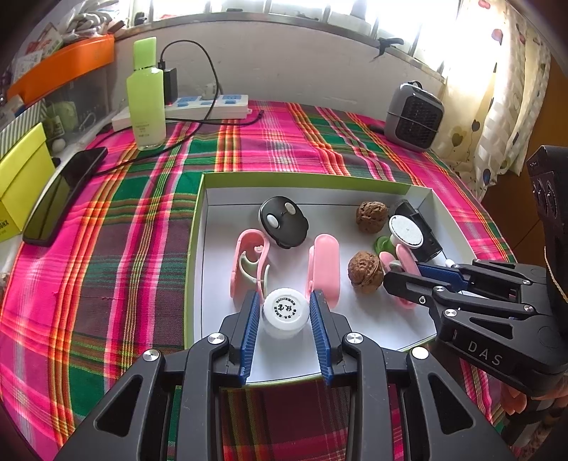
For the light green bottle at (146, 95) and the shallow green-rimmed cardboard tray at (193, 227), which is farther from the camera? Tell me briefly. The light green bottle.
For point (226, 177) and point (364, 273), which is farther from the camera? Tell me briefly. Point (226, 177).
For point (172, 193) and point (110, 228), which is farther from the camera? Tell me briefly. Point (172, 193).
